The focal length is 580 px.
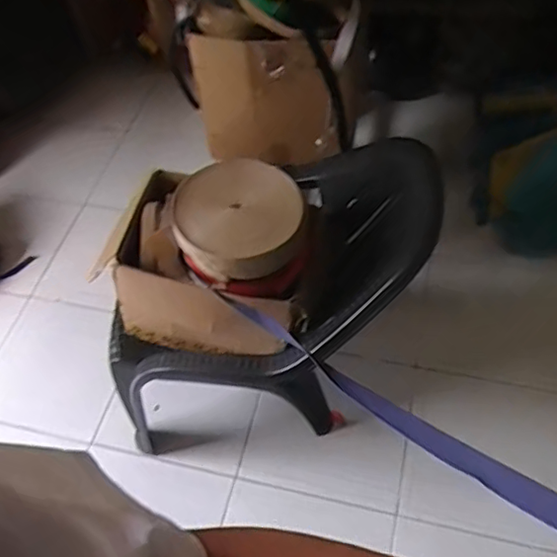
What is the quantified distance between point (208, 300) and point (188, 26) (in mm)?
580

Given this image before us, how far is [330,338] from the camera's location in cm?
103.4

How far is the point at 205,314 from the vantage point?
1154 mm

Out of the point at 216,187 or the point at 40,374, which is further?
the point at 40,374

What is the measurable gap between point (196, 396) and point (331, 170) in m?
0.663

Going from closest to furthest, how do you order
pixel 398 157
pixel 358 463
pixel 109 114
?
1. pixel 398 157
2. pixel 358 463
3. pixel 109 114

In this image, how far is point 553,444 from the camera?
4.776 ft

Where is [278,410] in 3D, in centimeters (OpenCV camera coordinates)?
(-0.1, 33.2, 146.8)

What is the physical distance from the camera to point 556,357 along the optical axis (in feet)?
4.925

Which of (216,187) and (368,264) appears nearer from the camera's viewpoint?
(216,187)

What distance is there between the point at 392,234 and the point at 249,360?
39.9cm

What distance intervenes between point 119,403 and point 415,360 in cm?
81.4

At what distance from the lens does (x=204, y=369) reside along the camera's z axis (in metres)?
1.112

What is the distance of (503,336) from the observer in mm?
1520

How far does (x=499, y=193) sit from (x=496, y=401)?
56.6 cm

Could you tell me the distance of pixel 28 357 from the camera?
172.3cm

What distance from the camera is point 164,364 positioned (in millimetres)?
1143

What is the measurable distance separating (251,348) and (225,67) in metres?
0.584

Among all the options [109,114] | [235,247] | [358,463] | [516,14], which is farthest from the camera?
[109,114]

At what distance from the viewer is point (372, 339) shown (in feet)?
5.060

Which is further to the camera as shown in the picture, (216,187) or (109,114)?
(109,114)

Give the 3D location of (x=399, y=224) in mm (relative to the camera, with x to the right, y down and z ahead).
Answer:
(252, -112, 1211)

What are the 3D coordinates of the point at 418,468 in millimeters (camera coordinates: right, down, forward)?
(342, 465, 1425)
